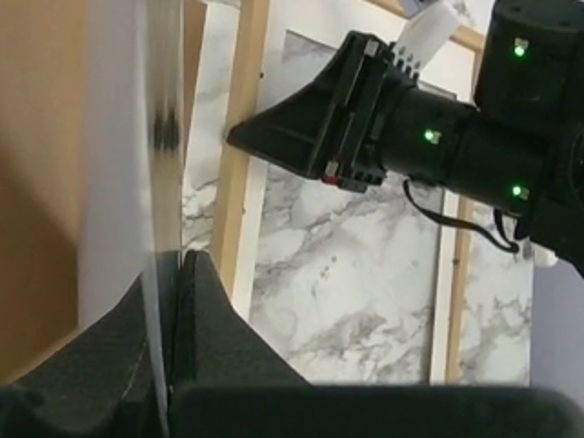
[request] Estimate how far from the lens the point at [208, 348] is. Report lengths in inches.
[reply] Somewhere near 3.6 in.
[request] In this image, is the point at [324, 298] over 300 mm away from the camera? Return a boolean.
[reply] True
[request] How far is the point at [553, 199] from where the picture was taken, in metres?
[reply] Looks like 0.410 m.
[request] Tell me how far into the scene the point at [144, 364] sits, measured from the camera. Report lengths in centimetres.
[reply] Looks like 8.6 cm.
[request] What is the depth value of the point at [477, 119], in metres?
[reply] Looks like 0.436 m.
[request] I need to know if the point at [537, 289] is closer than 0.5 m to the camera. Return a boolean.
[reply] False
